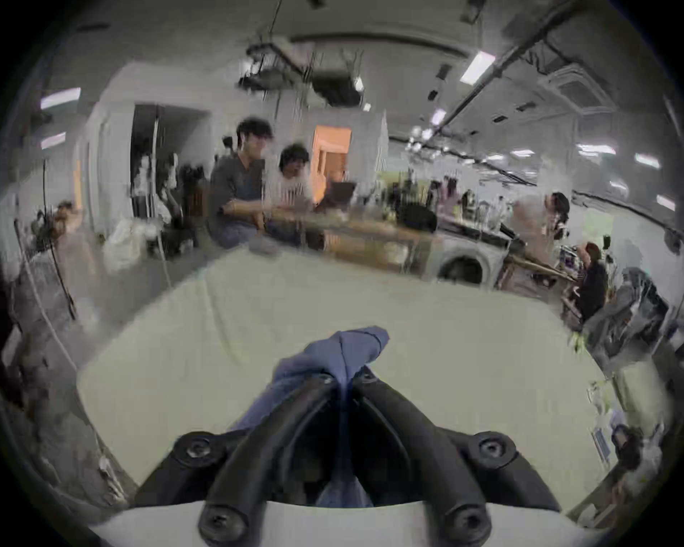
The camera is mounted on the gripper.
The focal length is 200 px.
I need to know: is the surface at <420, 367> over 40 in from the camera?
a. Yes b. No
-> b
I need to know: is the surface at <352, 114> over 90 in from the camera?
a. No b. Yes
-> b
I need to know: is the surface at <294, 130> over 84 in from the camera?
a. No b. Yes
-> b
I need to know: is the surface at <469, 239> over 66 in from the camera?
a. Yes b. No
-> b
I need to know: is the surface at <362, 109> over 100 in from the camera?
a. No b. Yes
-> b
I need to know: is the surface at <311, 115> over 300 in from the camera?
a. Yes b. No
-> b
